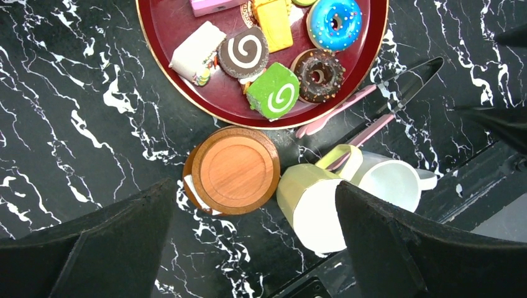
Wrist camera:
Splitting the photo into two halves along a vertical line through the gripper, is the white mug at <386, 177> found in the left or right part?
Right
To centre the white mug at <386, 177> in a zoomed-in view, which direction should the image itself be dragged, right or left?
Left
